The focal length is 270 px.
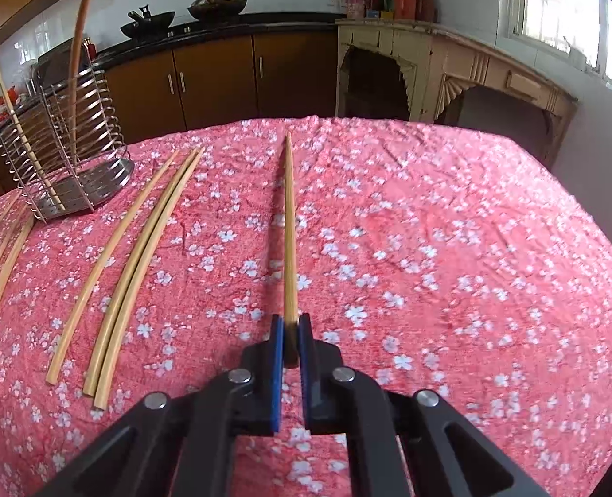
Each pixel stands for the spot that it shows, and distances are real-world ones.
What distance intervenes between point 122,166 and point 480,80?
0.803 m

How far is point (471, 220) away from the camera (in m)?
0.210

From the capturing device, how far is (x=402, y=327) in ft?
0.458

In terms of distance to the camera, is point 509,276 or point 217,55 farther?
point 217,55

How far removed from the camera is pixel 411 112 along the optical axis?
2.032 feet

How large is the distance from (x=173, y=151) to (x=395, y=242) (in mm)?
259

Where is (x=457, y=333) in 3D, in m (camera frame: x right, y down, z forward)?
(0.089, 0.048, 0.136)

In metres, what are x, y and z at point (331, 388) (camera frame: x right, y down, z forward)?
(0.008, 0.043, 0.075)

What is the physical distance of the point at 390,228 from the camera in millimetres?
195

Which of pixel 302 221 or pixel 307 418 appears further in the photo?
pixel 302 221

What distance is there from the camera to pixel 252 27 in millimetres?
909

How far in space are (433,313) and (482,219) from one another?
0.415 feet

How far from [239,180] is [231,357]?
0.160 m

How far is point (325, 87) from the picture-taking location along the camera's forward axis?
1215 millimetres

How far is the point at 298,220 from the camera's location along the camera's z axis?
0.646 feet

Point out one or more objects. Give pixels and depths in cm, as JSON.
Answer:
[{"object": "single", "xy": [101, 264], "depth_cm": 15.7}]

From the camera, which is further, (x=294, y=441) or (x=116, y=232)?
(x=116, y=232)

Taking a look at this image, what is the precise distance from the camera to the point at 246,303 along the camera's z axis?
5.80 inches
